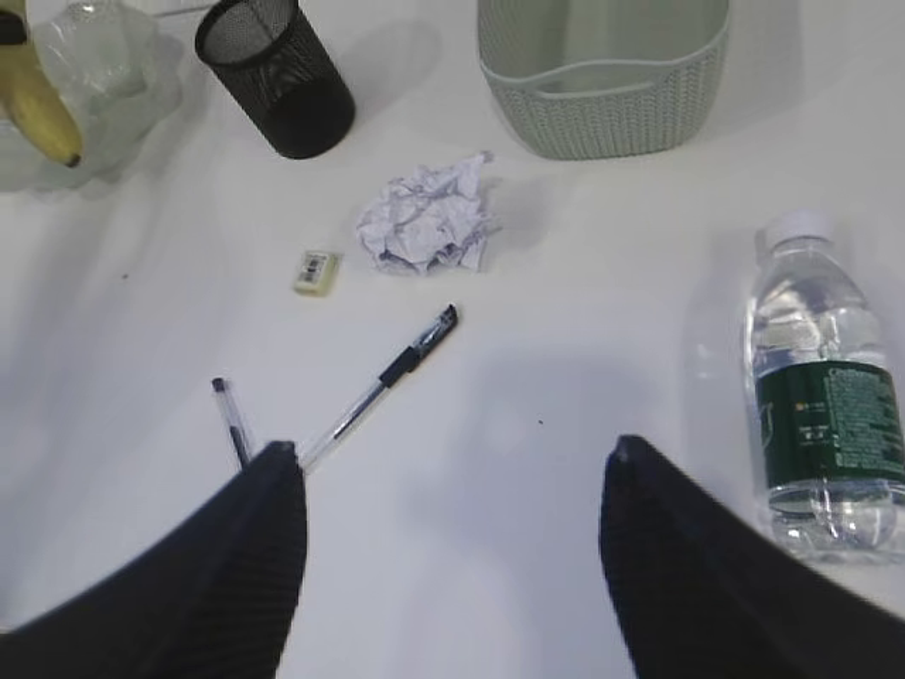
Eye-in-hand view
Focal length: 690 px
Looking down the gripper's axis, how far ahead of the tips is the bottle, in inches?

6.7 inches

The cap sits on which side of the fingers, left or right?

right

Would the gripper have to move left or right to meet the bottle?

right

How far in the gripper's pointing direction does the cap lie beyond the fingertips, in inches?

10.1 inches

